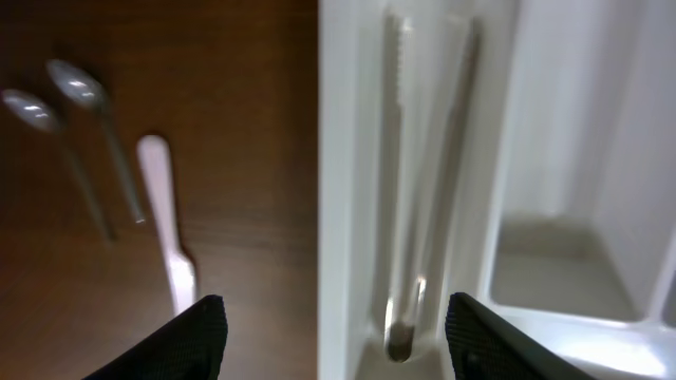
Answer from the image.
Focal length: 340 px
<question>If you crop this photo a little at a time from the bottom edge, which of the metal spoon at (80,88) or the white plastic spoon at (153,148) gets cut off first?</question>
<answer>the white plastic spoon</answer>
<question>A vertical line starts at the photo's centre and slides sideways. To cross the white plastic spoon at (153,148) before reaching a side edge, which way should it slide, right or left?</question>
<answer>left</answer>
